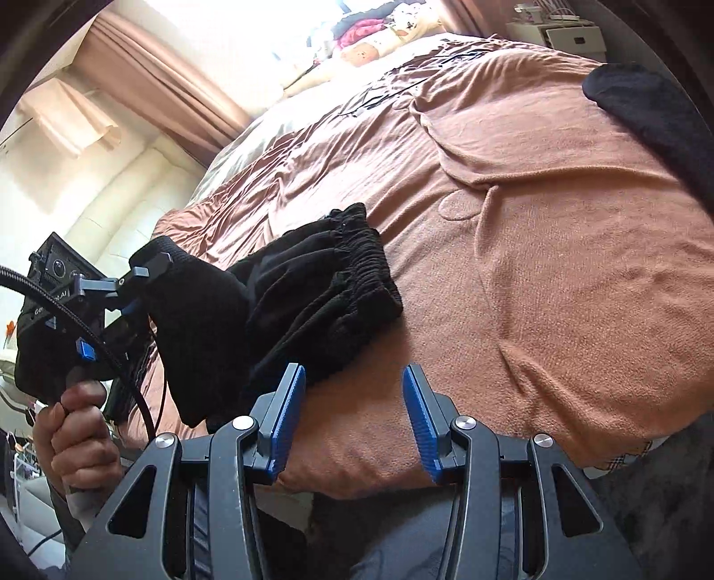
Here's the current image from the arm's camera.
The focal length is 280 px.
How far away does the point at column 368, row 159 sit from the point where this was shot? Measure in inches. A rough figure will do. around 18 in
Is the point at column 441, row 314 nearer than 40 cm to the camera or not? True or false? true
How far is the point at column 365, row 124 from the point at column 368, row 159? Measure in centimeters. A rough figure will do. around 13 cm
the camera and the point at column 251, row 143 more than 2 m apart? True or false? false
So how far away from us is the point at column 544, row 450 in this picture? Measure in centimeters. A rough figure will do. around 6 cm
